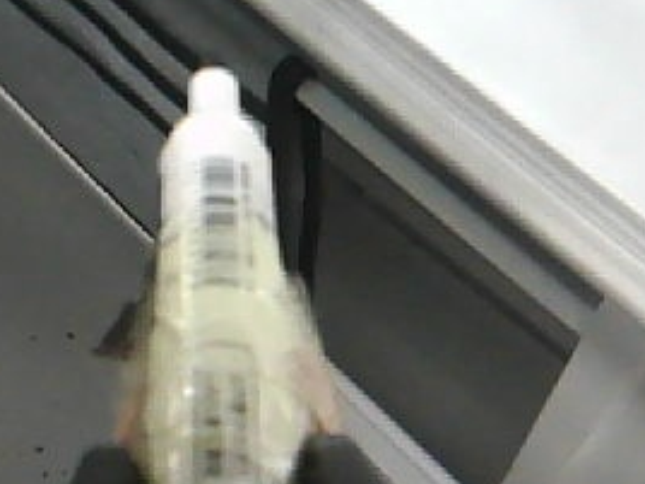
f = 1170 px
the surface at x=571, y=222 distance from the surface at x=140, y=441 = 0.188 m
the surface at x=494, y=37 distance from the surface at x=583, y=116 = 0.029 m
the surface at x=8, y=335 distance from the surface at x=225, y=143 = 1.061 m
farther of the surface at x=494, y=37 and the surface at x=8, y=335 = the surface at x=8, y=335
the surface at x=169, y=160 distance from lens = 0.145 m
which farther the surface at x=583, y=116 or the surface at x=225, y=143 = the surface at x=583, y=116
